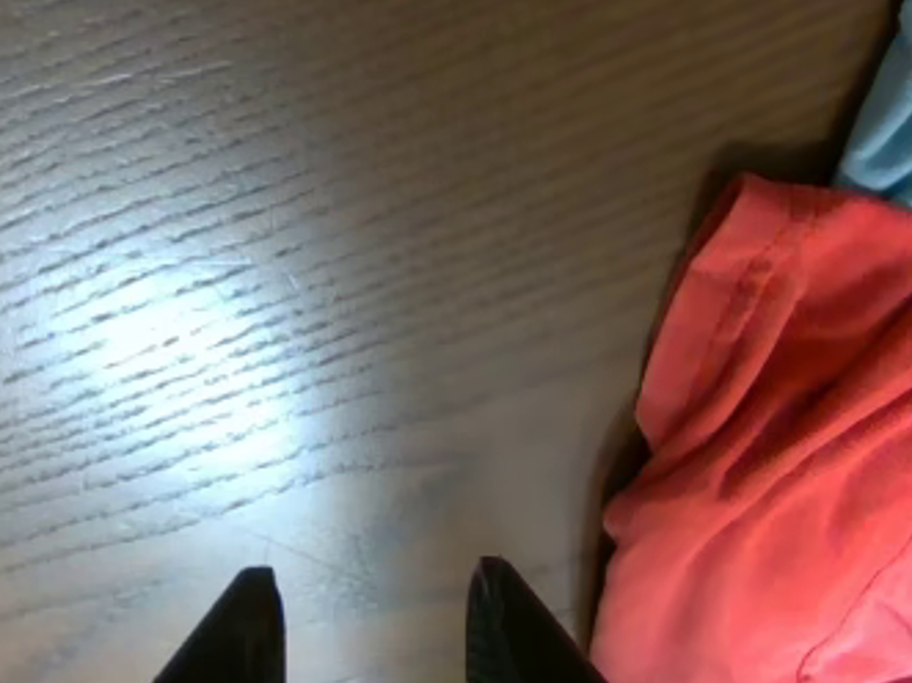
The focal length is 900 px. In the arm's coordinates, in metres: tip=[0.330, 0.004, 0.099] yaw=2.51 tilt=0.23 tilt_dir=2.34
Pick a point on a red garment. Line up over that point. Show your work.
Red garment: pixel (902, 367)
Spot straight below the gripper: (252, 241)
Error right in the image ~ 0.149 m
Error up in the image ~ -0.033 m
Image right, in the arm's axes = (cos(yaw), sin(yaw)) = (cos(2.51), sin(2.51)) = (-0.807, 0.590)
Image up, in the arm's axes = (-sin(yaw), cos(yaw)) = (-0.590, -0.807)
Move = error right * image right + error up * image up = 0.149 * (-0.807, 0.590) + (-0.033) * (-0.590, -0.807) = (-0.101, 0.115) m
Target = tip + move = (0.330, 0.004) + (-0.101, 0.115) = (0.229, 0.119) m
Distance to move = sqrt((-0.101)**2 + 0.115**2) = 0.153 m
Lined up before the move (within 0.02 m)? 0.153 >= 0.02, so no
